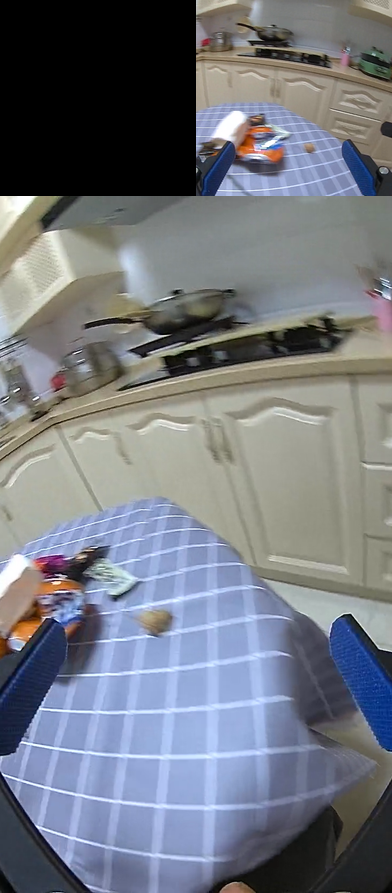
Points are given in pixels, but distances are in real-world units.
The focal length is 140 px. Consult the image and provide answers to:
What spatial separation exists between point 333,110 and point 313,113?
15.2 cm

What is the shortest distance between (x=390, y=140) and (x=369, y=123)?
287 mm

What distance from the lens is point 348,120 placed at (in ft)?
2.99

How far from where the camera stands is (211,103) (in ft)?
4.14

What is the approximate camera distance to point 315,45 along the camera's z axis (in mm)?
1319

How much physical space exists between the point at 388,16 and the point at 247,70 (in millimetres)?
1249

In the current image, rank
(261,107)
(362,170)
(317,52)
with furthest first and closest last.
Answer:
(317,52), (261,107), (362,170)

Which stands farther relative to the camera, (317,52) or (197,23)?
(197,23)

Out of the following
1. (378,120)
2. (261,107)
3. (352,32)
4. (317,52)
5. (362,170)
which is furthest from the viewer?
(352,32)

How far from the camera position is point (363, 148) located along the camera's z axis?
0.95 meters

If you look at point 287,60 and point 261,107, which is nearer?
point 261,107

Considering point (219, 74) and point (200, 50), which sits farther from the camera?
point (200, 50)

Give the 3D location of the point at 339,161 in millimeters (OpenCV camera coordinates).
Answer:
(107, 145, 276)

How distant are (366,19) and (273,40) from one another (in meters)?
0.95

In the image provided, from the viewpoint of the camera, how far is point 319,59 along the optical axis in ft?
3.63

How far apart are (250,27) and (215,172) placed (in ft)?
3.79

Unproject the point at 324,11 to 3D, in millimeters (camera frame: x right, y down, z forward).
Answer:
(312, -875, 1153)

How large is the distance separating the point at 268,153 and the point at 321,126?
797mm

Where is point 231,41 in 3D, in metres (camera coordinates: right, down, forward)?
(-0.809, -0.759, 1.553)

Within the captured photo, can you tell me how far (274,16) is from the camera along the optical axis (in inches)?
51.48

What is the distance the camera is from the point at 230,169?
22.3cm

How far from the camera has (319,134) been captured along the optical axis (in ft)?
1.19

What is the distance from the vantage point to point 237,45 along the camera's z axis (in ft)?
5.11
